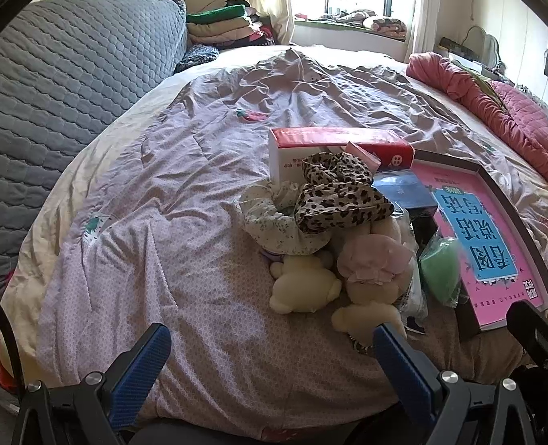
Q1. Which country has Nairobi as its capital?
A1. Kenya

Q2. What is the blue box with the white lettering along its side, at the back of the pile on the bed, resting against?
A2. That box is red, not blue; it's behind the bundled cloths.

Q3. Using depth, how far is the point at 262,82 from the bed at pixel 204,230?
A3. It's about 0.526 m.

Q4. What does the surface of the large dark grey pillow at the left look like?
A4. It has a quilted, bumpy texture all over.

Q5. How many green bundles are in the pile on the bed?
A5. One

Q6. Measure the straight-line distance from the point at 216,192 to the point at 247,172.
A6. I get 0.061 m.

